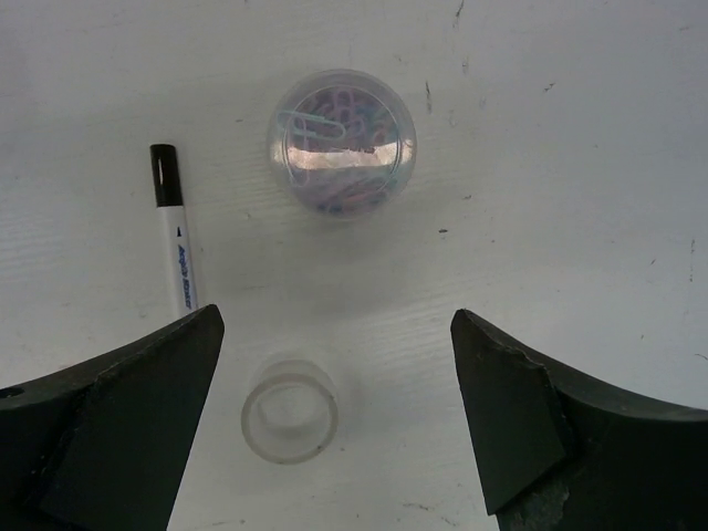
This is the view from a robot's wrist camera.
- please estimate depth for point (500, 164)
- 22.8 cm.
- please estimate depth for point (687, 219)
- 23.8 cm.
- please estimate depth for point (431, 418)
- 24.6 cm.
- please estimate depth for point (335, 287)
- 23.2 cm.
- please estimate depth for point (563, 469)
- 7.4 cm.
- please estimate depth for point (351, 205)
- 18.8 cm.
